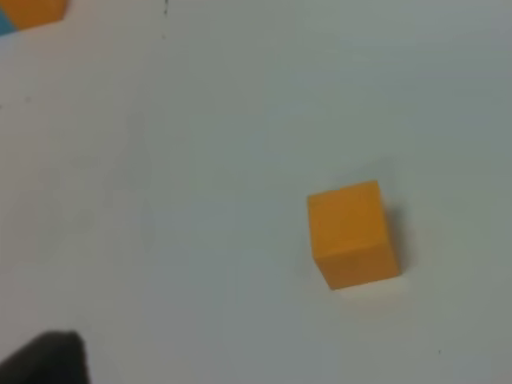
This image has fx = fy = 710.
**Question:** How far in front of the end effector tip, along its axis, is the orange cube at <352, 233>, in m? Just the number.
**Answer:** 0.190

